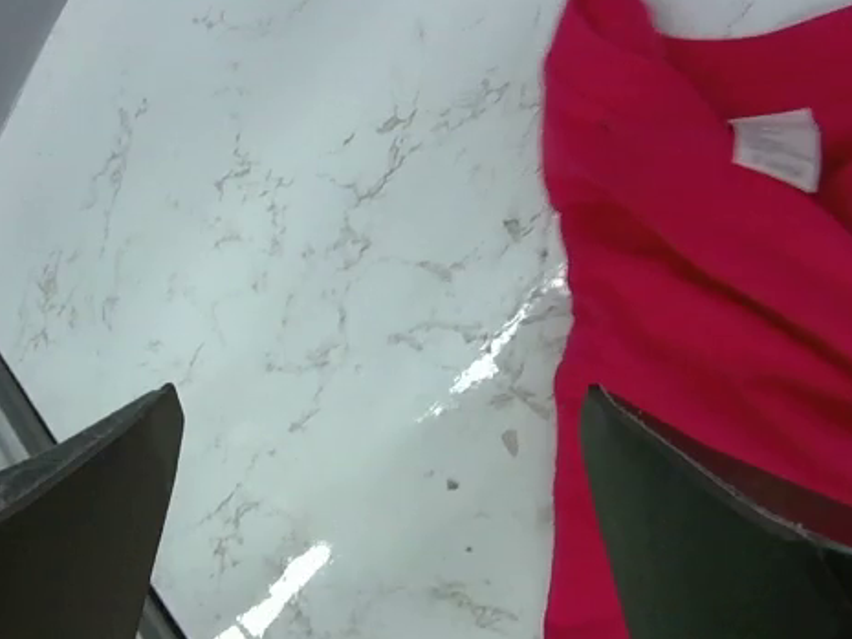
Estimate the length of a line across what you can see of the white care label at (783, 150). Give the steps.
Real size ~ 2.8 cm
Edge pixels: (733, 153), (819, 149)
Size in pixels = sqrt((819 - 733)**2 + (153 - 149)**2) = 86 px
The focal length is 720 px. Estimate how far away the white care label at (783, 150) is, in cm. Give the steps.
Distance from the camera = focal length * real size / size in pixels = 720 * 2.8 / 86 = 23.4 cm
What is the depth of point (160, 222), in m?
0.378
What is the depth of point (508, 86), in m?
0.282
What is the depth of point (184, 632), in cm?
38.5
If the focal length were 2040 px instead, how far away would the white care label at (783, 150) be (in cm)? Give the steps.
Distance from the camera = focal length * real size / size in pixels = 2040 * 2.8 / 86 = 66.4 cm
